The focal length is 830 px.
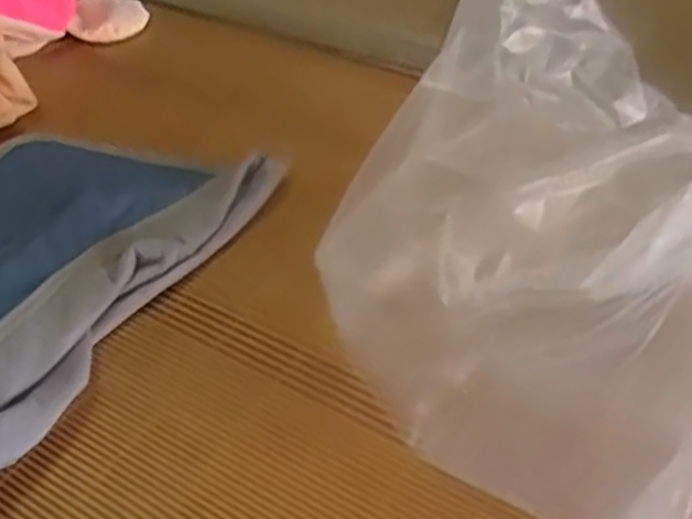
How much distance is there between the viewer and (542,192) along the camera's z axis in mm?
550

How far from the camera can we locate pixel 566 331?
520mm

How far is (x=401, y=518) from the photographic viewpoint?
1.919ft

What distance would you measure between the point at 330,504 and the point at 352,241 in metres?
0.185

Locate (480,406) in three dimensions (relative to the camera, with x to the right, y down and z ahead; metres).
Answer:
(0.088, 0.103, 0.593)

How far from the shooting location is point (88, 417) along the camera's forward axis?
1.972 feet

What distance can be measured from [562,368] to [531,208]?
10.0cm

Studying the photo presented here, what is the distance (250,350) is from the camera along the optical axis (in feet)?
2.219

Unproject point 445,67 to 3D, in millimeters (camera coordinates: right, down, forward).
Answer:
(57, -120, 568)

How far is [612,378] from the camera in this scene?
498mm

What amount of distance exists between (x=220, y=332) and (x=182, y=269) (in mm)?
78

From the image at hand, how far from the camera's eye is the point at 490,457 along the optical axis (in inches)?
23.26

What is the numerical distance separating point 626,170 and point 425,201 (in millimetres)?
123

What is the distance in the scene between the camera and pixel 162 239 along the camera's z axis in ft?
2.403

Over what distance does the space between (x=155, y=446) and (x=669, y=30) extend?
1272 mm

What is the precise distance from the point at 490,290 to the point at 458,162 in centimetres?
8.3

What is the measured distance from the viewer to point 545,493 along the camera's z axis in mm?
554

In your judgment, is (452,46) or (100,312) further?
(100,312)

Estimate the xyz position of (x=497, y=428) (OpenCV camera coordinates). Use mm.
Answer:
(97, 115, 582)

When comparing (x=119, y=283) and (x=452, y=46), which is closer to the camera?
(x=452, y=46)
